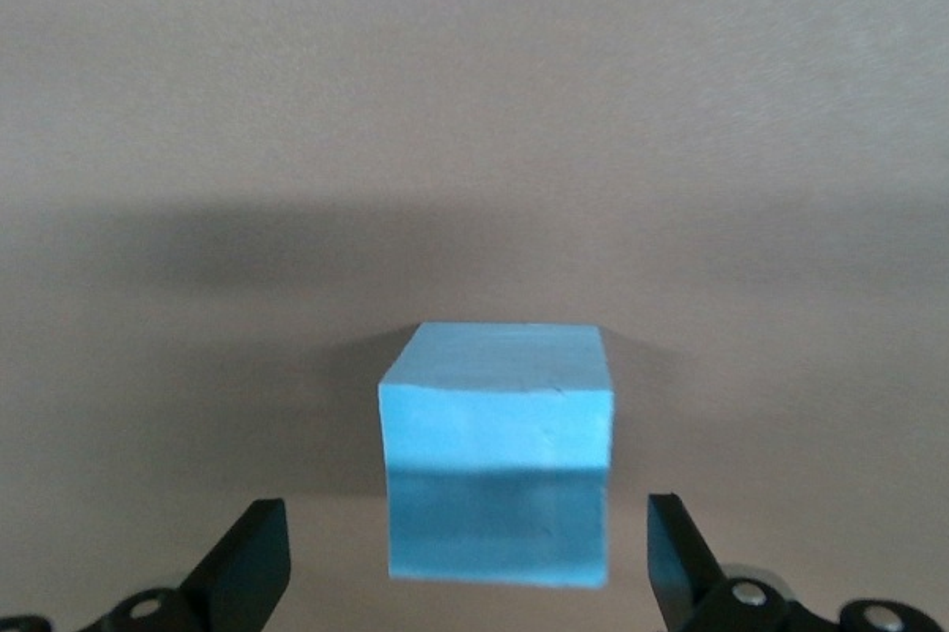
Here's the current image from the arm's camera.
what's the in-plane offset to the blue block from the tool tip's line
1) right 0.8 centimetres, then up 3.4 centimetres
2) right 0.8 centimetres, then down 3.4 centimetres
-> 1
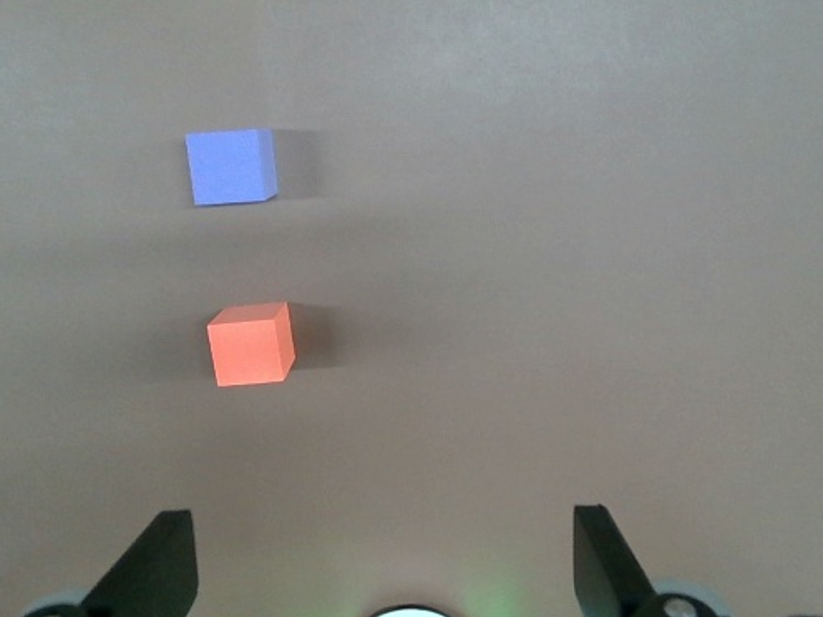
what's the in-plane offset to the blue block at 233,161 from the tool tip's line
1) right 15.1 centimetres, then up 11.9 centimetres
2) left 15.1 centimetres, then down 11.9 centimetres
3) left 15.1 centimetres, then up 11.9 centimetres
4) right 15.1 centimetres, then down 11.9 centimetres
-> 3
